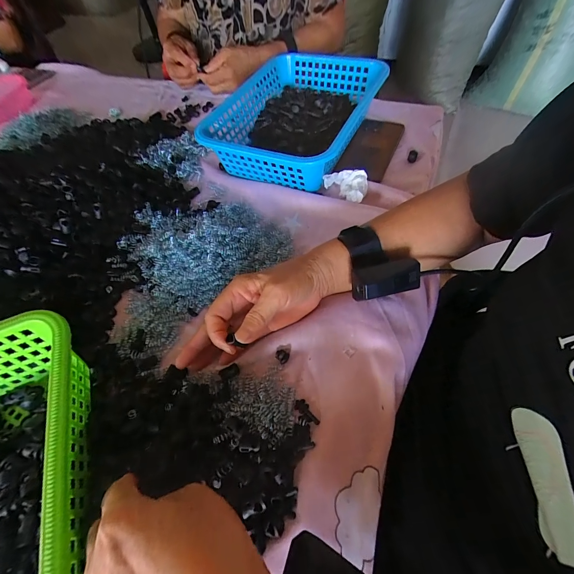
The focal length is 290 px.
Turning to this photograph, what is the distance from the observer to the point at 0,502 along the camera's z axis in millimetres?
217

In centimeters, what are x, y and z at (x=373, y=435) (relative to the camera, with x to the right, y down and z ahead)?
(7.8, 13.4, 26.2)

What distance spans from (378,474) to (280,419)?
9.6 cm

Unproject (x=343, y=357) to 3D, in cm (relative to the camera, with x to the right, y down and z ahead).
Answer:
(5.9, 7.4, 30.3)

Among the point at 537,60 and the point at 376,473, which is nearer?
the point at 376,473

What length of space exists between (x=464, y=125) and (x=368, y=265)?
1.52 meters

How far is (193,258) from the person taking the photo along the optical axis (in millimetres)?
361

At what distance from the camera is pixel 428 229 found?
1.034 feet

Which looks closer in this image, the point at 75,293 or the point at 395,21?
the point at 75,293

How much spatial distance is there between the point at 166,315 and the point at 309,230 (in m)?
0.22

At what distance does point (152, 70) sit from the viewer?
205.6cm

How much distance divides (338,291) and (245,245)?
13.6 cm

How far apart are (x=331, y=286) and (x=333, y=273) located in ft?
0.05

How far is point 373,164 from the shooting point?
1.569 ft

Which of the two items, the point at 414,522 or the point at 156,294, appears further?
the point at 156,294

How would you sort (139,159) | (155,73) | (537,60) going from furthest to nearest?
(155,73), (537,60), (139,159)

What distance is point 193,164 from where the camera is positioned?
0.50m

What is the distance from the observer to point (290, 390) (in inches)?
11.39

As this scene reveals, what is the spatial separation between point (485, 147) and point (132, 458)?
1.70 m

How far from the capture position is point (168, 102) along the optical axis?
26.32 inches

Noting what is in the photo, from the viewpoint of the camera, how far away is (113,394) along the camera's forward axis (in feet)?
0.97

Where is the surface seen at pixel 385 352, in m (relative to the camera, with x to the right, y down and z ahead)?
(0.099, 0.065, 0.289)

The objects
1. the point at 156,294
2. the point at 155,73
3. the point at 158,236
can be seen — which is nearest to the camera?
the point at 156,294
